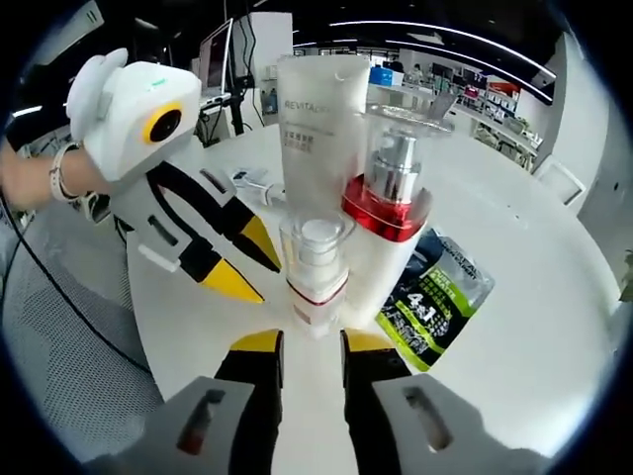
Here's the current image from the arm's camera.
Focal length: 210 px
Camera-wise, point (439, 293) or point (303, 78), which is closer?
point (303, 78)

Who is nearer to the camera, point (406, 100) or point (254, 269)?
point (254, 269)

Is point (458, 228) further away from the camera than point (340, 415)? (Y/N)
Y

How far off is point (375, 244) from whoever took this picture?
91 mm

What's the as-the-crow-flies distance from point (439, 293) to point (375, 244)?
150 mm

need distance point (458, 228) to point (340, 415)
283 mm

